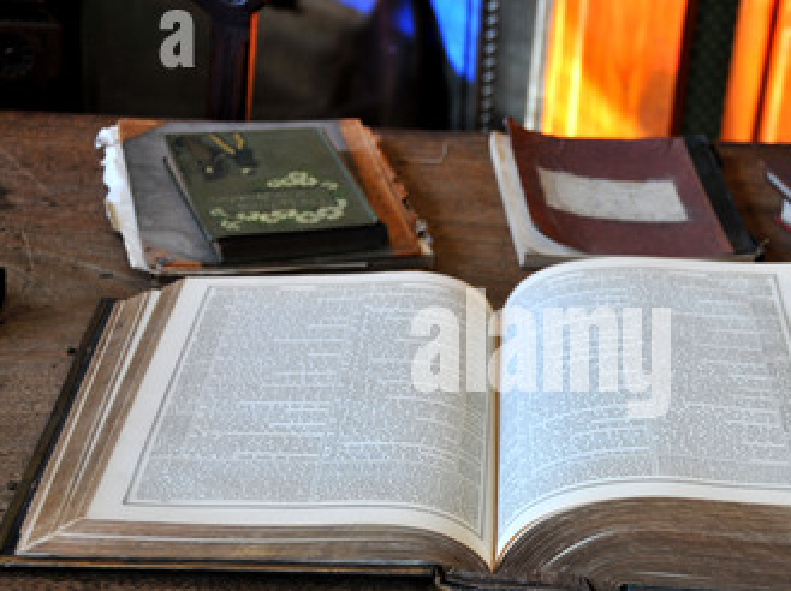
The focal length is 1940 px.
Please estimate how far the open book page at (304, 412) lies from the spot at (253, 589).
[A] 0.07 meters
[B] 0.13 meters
[B]
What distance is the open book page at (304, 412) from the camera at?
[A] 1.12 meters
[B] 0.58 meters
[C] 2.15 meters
[A]
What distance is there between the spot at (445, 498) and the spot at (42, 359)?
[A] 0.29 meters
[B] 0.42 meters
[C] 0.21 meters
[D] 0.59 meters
[A]
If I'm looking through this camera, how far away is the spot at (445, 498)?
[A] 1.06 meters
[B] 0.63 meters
[A]
